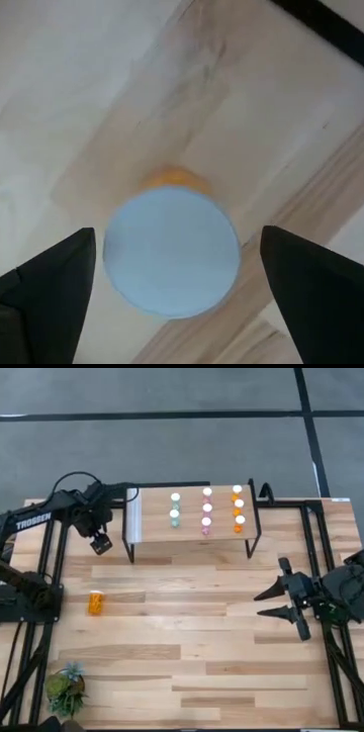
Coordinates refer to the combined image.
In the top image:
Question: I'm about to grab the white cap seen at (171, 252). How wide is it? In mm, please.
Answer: Something like 46 mm.

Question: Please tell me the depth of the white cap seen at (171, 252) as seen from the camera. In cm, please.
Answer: Its depth is about 11.0 cm.

